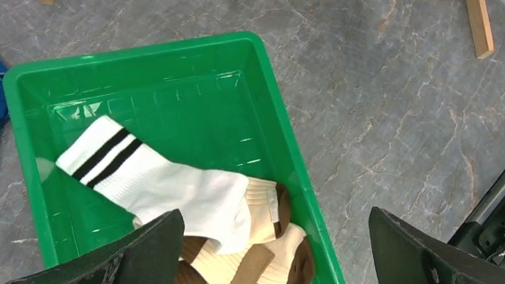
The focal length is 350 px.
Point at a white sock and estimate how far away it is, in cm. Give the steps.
Pixel: (108, 159)
Endpoints: (70, 147), (250, 224)
Size in pixels = sqrt((250 - 70)**2 + (224 - 147)**2) = 196 px
True size ~ 19.8 cm
Depth = focal length * true size / size in pixels = 350 * 19.8 / 196 = 35.4 cm
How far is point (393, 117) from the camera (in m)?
0.478
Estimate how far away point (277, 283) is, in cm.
37.9
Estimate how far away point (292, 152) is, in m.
0.363
